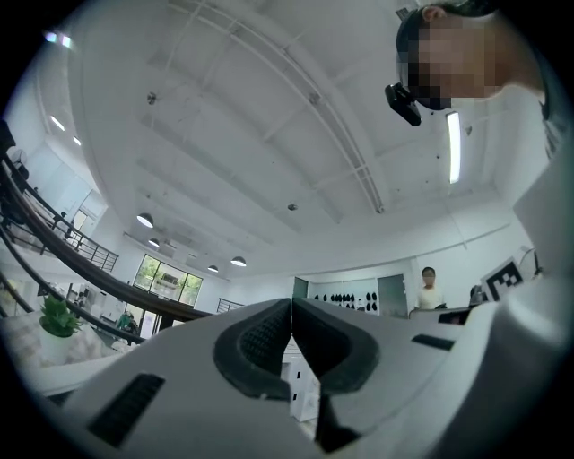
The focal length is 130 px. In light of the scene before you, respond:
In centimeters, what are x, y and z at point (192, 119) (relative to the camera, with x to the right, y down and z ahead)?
(-188.5, -214.4, 186.1)

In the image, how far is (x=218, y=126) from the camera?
2.027 m

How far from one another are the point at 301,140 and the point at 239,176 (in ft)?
5.568

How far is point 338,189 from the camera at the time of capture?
291.2 cm

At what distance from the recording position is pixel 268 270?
4928 mm

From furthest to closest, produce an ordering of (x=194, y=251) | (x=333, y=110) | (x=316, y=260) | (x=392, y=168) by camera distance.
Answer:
(x=194, y=251) → (x=316, y=260) → (x=392, y=168) → (x=333, y=110)

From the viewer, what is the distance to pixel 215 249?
246.91 inches

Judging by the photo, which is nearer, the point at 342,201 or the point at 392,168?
the point at 392,168

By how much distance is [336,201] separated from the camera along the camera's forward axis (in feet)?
10.576

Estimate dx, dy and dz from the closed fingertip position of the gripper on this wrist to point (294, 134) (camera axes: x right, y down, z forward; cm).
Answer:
(8.6, -169.7, 196.1)

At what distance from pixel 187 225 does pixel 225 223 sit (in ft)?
6.715

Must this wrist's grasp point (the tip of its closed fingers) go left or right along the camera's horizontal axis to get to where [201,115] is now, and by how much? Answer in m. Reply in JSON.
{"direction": "left", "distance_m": 1.645}

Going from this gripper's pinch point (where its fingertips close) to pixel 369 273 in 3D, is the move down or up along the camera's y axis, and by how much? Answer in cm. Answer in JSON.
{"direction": "down", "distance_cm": 143.1}

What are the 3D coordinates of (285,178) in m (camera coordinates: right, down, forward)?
(-0.079, -1.141, 2.938)

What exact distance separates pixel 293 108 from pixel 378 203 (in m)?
2.525

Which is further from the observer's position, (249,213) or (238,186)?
(249,213)

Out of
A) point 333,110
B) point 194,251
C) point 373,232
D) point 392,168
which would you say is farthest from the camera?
point 194,251

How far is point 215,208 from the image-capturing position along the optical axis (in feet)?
13.305

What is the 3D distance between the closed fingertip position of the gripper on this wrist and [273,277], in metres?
5.207

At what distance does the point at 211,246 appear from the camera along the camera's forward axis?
6.077 meters

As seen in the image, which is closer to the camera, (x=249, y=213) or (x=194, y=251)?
(x=249, y=213)

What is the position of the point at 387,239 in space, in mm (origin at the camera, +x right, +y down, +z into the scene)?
(2177, 234, 2632)

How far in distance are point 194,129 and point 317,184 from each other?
2.887m

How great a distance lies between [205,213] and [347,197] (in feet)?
14.689

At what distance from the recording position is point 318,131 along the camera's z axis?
1.945 metres

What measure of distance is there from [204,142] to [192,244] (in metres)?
5.054

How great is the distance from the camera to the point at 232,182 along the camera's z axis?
3.083 meters
